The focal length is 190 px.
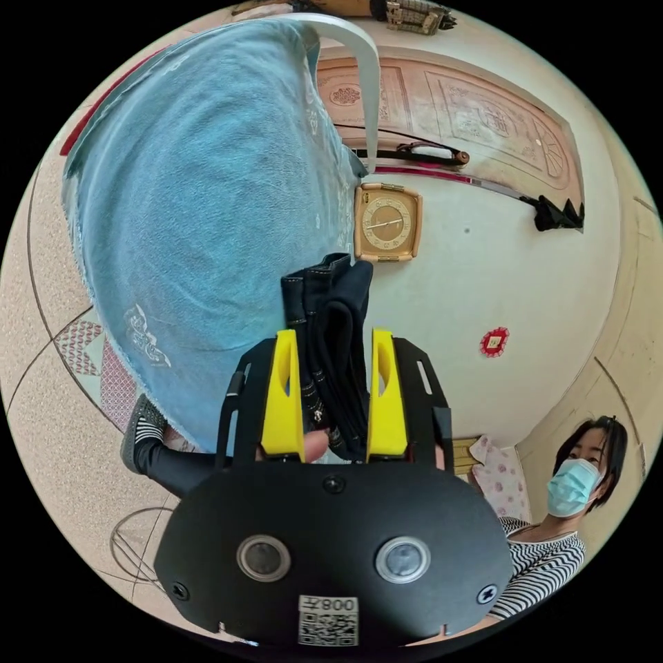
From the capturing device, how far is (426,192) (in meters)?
0.775

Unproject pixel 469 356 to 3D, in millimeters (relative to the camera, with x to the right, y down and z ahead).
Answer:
(1034, 144, 1278)

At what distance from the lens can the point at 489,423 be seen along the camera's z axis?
169.3cm

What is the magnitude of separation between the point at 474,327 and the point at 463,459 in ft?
5.360

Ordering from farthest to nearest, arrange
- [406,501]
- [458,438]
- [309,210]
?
[458,438], [309,210], [406,501]

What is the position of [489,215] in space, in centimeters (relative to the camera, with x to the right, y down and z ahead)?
(88.2, -69.5, 75.3)

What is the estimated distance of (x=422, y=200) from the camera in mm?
754

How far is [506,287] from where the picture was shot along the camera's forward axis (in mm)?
948

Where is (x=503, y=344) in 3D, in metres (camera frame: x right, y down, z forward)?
(1.301, 0.049, 1.164)

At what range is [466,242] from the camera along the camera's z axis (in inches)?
34.46

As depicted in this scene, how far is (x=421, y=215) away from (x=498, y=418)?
228.2 centimetres

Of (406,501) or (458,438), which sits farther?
(458,438)

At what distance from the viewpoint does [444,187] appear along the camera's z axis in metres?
0.738

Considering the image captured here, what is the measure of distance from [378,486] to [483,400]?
2.134 metres

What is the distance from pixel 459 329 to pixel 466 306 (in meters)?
0.177

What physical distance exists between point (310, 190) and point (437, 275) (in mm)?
1046

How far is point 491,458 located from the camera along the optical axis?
1562 mm

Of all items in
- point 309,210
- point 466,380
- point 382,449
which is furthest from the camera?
point 466,380

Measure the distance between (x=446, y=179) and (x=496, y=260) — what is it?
1.846 feet

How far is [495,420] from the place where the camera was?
65.21 inches

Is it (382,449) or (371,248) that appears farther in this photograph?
(371,248)

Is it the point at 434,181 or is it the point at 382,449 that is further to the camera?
the point at 434,181

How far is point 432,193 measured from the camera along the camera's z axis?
2.524 ft
